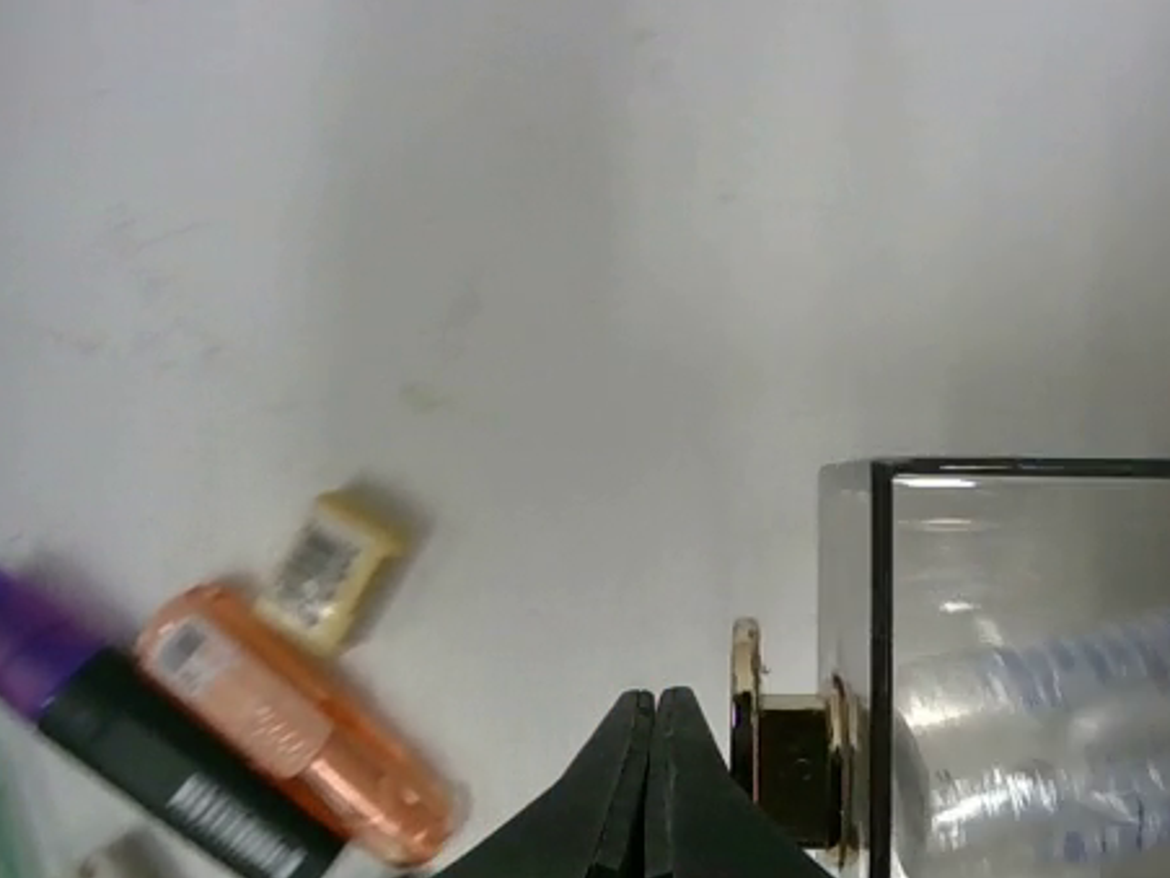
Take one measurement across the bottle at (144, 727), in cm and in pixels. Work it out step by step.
Real span ≈ 2.3 cm
Endpoints: (106, 777), (168, 697)
Span in the image = √((168 - 106)² + (777 - 697)²) = 101 px
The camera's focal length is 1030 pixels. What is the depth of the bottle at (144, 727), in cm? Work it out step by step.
Distance = focal length × real span / span in the image = 1030 × 2.3 / 101 = 23.5 cm
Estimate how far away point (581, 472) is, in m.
0.240
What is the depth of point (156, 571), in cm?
24.5
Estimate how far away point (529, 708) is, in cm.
24.6
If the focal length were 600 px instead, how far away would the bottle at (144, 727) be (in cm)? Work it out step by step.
Distance = focal length × real span / span in the image = 600 × 2.3 / 101 = 13.7 cm
